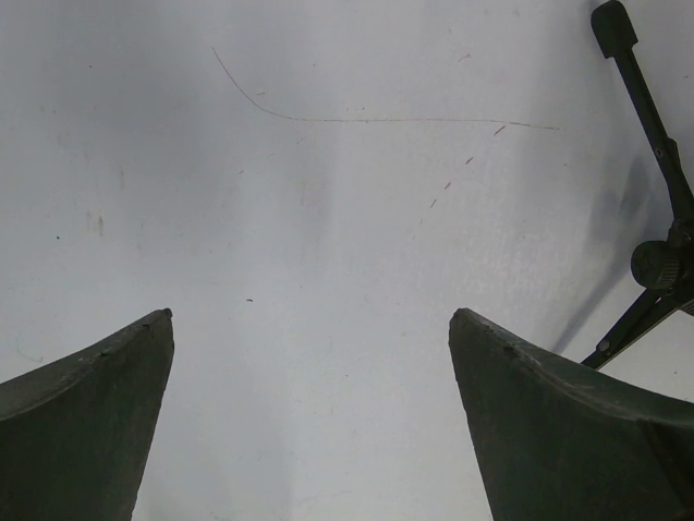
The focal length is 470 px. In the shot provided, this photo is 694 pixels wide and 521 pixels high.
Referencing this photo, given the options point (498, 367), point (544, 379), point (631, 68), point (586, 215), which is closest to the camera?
point (544, 379)

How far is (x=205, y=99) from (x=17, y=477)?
18.6 cm

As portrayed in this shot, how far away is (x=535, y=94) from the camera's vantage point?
0.731 feet

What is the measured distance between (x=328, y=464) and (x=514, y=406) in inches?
8.36

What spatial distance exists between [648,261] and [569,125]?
72 millimetres

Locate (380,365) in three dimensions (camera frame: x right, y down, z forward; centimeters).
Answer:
(1.9, 5.9, 26.6)

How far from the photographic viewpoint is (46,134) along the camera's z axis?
220 mm

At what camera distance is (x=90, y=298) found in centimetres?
24.8

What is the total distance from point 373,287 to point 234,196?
0.086m

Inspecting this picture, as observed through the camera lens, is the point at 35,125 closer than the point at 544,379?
No

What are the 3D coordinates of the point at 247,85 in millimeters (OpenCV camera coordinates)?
(-47, -82, 217)

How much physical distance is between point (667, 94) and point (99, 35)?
26.3 centimetres

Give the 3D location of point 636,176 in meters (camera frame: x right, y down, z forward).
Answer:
(0.141, -0.041, 0.236)

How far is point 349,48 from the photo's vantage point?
213 mm

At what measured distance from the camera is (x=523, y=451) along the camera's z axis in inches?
3.91

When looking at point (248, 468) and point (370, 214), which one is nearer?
point (370, 214)

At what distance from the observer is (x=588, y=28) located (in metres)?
0.215

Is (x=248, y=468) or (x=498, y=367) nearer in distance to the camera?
(x=498, y=367)

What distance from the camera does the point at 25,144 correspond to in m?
0.221

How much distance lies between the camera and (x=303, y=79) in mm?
217

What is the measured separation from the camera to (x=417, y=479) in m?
0.292

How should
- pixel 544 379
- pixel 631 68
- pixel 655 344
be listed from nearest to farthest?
pixel 544 379, pixel 631 68, pixel 655 344
